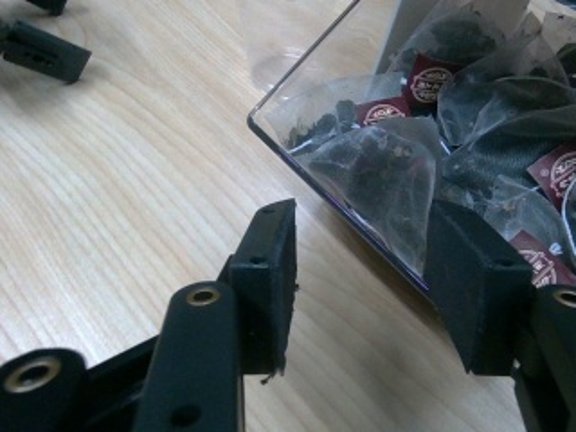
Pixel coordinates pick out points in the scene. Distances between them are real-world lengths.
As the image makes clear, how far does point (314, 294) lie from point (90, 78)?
0.208 metres

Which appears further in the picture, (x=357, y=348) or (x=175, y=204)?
(x=175, y=204)

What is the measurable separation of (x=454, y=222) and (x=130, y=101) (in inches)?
8.97

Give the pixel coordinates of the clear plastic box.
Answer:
[303,153]

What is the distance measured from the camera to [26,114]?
0.813ft

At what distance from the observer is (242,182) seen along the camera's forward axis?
0.217m

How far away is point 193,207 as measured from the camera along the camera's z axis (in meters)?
0.208

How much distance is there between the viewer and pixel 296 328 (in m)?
0.172

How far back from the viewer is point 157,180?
0.219 m

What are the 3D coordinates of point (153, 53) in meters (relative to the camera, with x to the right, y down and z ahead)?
(-0.093, -0.114, 0.283)

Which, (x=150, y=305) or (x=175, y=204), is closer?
(x=150, y=305)

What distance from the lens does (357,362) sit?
0.534 feet

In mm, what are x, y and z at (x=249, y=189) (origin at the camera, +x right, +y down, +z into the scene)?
(-20, -14, 214)

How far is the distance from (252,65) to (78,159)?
126 millimetres

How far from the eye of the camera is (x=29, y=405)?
5.2 centimetres

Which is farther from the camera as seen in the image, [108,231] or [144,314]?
[108,231]

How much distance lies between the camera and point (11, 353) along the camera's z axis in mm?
169

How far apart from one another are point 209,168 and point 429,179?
128mm
